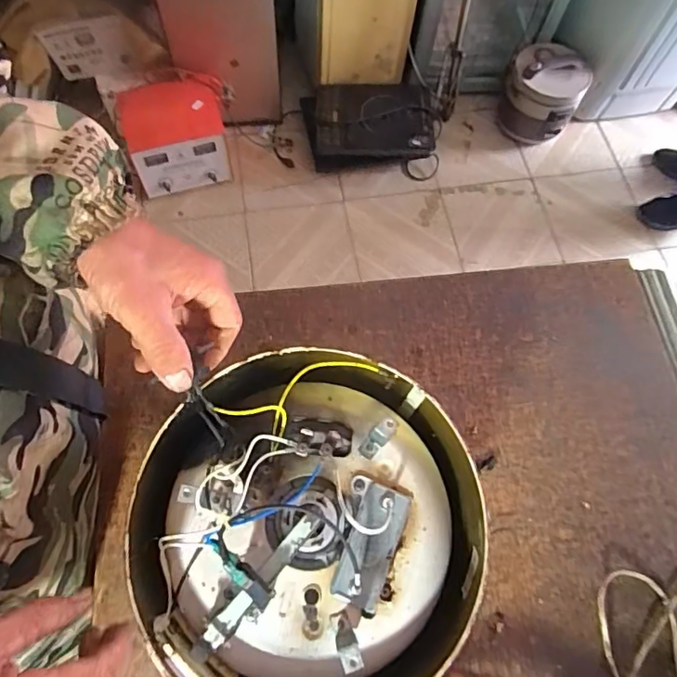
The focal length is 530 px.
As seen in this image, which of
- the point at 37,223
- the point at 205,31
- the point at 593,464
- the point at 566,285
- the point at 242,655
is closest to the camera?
the point at 37,223

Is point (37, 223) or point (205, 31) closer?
point (37, 223)

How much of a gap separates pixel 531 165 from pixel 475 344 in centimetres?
121.7

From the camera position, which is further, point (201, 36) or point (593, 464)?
point (201, 36)

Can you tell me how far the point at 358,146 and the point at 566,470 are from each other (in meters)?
1.165

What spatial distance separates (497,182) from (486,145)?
13.1 centimetres

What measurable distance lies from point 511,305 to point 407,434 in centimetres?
24.2

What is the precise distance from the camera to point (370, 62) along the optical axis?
149.1 cm

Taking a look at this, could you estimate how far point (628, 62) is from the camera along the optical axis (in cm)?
144.9

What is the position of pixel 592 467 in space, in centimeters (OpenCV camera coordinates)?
(24.6, 12.5, 53.7)

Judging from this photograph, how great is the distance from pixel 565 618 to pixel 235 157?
1.408 meters

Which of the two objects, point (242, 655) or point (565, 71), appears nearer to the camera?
point (242, 655)

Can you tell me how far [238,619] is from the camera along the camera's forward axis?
35.4cm

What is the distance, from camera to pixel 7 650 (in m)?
0.288

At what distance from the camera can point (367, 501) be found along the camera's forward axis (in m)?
0.391

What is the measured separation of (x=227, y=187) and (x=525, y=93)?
864 mm

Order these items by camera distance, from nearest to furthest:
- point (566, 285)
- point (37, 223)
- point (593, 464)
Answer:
point (37, 223)
point (593, 464)
point (566, 285)

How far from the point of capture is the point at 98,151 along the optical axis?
1.012 feet

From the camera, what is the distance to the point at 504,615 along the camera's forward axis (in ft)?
1.602

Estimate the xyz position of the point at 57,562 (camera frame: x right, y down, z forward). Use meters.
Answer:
(-0.212, 0.167, 0.402)

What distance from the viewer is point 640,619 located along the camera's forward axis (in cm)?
49.8

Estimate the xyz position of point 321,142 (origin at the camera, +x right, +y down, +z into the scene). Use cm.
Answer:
(-4.9, -56.7, 151.3)

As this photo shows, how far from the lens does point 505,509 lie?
0.520 m
